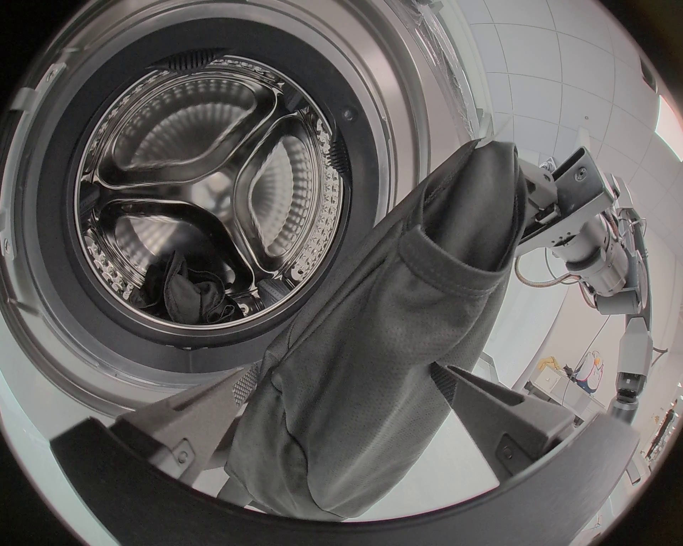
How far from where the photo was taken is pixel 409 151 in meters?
0.18

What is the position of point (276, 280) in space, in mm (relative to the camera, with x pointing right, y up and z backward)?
(-165, -21, -455)

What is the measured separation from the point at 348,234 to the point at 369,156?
3.85 inches

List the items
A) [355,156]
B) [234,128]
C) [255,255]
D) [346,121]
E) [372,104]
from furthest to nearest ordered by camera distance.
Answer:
[255,255]
[234,128]
[355,156]
[346,121]
[372,104]

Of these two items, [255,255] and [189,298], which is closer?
[189,298]

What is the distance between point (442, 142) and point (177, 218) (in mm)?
462

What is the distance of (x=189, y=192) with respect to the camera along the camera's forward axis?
265 mm

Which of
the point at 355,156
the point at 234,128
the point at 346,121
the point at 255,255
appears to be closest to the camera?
the point at 346,121

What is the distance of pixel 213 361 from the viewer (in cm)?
16.0

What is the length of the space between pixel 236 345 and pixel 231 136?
36.6cm

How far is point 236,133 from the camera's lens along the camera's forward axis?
0.27m

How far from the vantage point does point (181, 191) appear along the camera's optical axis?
0.837 feet

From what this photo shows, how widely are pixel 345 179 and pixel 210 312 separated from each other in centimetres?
26.3

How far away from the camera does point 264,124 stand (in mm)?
302

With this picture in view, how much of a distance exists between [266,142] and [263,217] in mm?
166

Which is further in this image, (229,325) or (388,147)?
(229,325)

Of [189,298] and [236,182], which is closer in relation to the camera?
[189,298]

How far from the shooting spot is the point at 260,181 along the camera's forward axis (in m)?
0.35

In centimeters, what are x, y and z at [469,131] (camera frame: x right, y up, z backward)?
(20.7, 22.6, -21.3)

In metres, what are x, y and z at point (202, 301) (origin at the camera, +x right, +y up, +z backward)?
(-0.207, -0.044, -0.233)

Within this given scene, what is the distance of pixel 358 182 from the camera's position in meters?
0.19

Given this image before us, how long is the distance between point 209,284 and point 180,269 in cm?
5.1

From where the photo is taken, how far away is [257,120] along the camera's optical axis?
290mm
